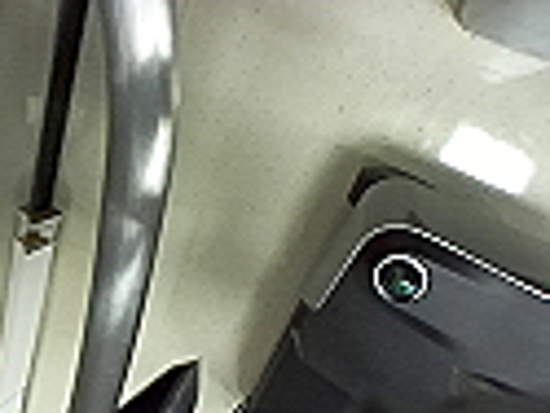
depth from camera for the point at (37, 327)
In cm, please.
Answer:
106.2 cm
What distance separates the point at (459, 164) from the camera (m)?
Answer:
0.655 m
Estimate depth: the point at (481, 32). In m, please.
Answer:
0.564 m
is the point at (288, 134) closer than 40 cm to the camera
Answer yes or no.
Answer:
no
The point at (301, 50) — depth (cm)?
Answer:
69.5 cm
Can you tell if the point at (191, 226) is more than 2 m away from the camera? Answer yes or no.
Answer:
no
